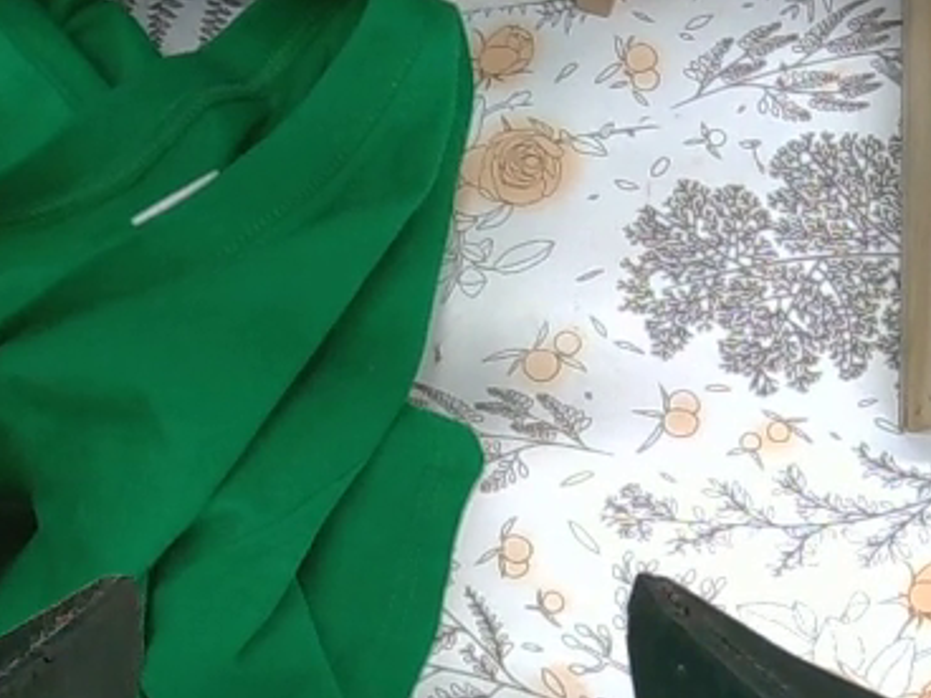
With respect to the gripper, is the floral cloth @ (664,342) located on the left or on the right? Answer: That's right.
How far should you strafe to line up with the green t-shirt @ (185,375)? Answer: About 0.055 meters left.
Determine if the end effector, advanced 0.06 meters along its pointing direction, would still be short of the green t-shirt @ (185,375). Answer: yes
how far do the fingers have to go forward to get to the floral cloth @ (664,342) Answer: Close to 0.155 meters.
